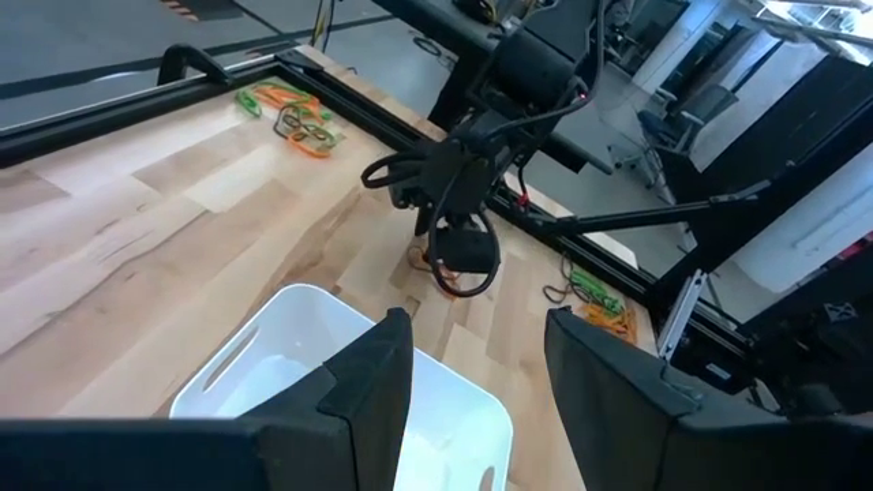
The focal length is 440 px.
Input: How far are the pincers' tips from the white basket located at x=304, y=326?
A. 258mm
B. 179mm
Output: A
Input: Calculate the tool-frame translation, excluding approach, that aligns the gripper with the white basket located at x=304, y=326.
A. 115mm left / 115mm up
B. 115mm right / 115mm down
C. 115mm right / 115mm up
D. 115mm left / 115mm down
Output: D
